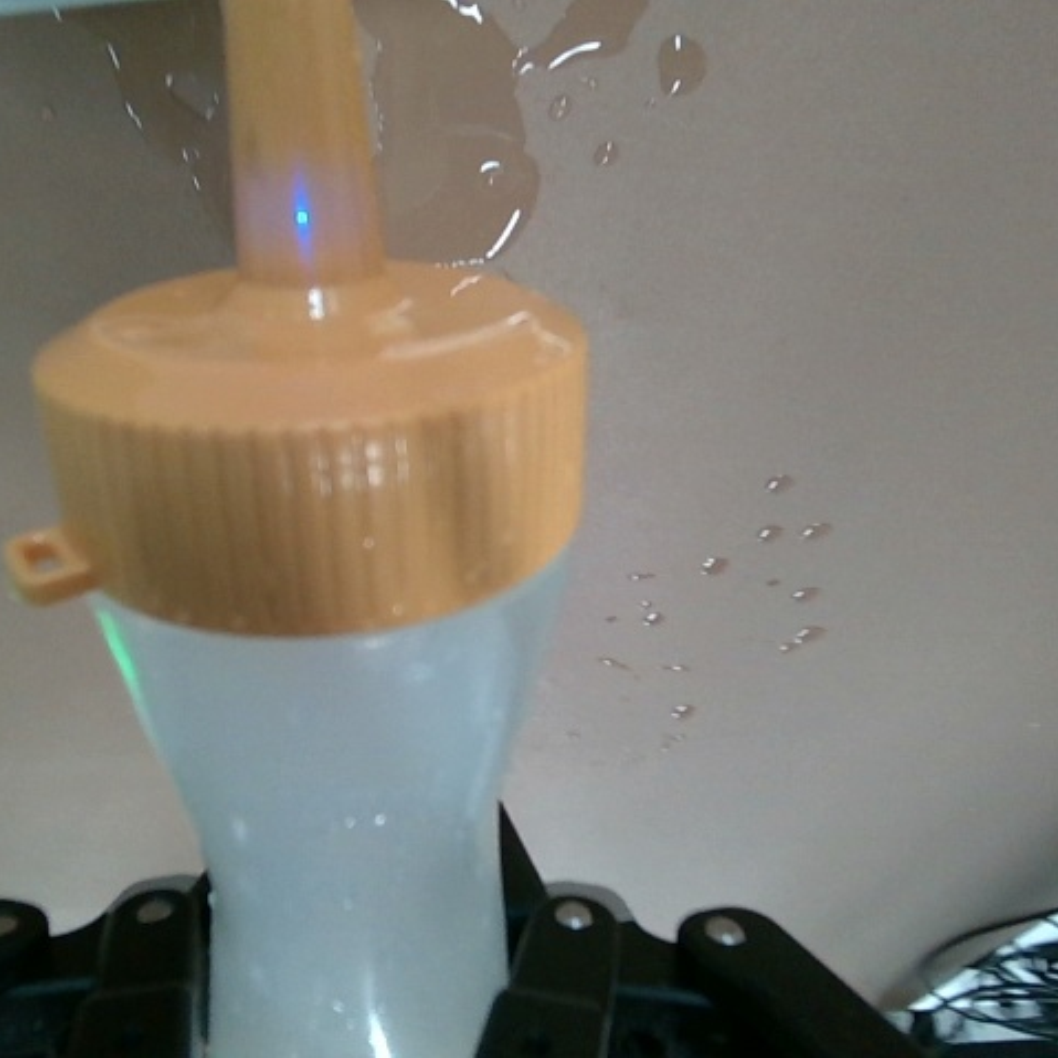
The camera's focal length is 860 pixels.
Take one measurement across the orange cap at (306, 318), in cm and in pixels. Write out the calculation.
Real size ≈ 13.8 cm
Opposite edges: (135, 291), (584, 362)
Size in pixels = √((584 - 135)² + (362 - 291)²) = 455 px
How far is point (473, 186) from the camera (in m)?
0.236
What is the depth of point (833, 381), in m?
0.296
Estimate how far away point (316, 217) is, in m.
0.225
